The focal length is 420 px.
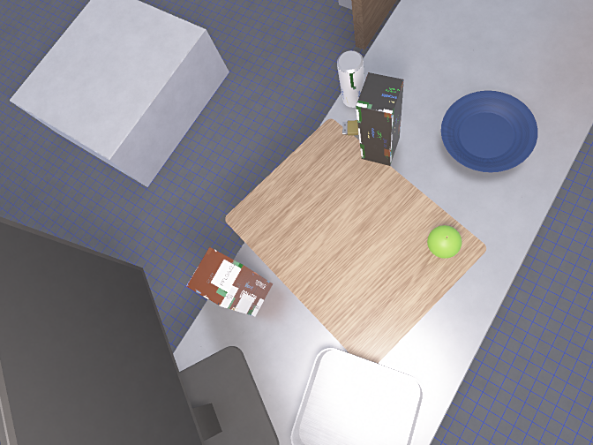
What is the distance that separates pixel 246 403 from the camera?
0.808m

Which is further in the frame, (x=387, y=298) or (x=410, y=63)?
(x=410, y=63)

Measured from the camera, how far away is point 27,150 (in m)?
2.010

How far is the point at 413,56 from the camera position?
0.971 meters

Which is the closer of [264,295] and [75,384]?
[75,384]

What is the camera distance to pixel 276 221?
915 mm

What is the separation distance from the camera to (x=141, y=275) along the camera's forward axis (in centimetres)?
79.1

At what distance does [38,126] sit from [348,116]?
1.732 m

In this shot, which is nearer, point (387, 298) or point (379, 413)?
point (379, 413)

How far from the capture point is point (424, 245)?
0.838 metres

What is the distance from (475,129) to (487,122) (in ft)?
0.099

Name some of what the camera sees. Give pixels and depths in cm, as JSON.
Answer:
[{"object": "plug", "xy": [350, 128], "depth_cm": 93.3}, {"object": "can", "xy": [350, 77], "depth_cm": 85.2}, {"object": "box", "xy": [229, 283], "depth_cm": 68.9}]

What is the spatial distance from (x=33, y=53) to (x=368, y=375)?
7.648 ft

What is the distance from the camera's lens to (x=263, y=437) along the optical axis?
78.5cm

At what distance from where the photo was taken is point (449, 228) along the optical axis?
31.00 inches

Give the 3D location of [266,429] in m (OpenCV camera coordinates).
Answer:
(-0.054, 0.384, 0.788)

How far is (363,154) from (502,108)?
1.018 feet

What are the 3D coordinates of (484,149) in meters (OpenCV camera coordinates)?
(0.391, -0.152, 0.870)
